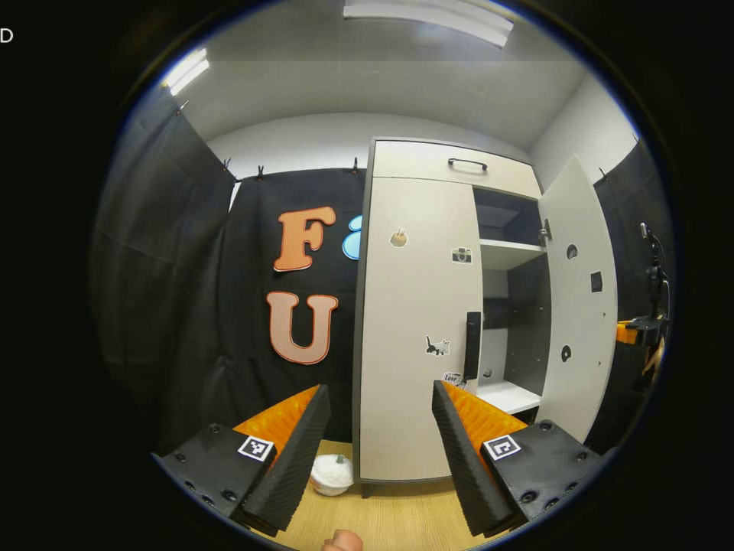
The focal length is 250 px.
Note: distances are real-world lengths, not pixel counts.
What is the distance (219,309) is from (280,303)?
0.269 meters

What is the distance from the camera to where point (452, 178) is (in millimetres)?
536

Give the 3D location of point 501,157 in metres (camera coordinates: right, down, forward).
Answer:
(0.392, -0.400, 0.557)

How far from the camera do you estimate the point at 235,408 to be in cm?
72.9

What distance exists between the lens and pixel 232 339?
0.843 meters

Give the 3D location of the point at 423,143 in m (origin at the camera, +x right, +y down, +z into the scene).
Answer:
(0.153, -0.425, 0.581)

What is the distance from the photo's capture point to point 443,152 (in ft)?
1.861

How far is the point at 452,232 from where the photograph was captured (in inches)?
19.43

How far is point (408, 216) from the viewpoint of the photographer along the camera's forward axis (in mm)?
508

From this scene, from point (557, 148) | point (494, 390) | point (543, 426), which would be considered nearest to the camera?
point (543, 426)

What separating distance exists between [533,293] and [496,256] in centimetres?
19.5

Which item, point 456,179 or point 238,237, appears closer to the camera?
point 456,179

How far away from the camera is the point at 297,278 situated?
1000 mm

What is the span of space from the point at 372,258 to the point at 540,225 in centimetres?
51.1

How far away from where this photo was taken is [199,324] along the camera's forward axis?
75.5 cm

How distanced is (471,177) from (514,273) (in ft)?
1.377

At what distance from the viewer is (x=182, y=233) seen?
2.355ft

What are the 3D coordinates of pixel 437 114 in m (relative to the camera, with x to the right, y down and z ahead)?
(0.760, -2.061, 2.075)

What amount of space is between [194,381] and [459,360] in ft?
2.857

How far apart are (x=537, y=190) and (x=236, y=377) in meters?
1.281

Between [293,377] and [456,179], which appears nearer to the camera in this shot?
[456,179]

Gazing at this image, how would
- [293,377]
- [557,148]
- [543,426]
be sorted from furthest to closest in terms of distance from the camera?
[557,148]
[293,377]
[543,426]

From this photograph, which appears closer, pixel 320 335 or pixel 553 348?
pixel 553 348
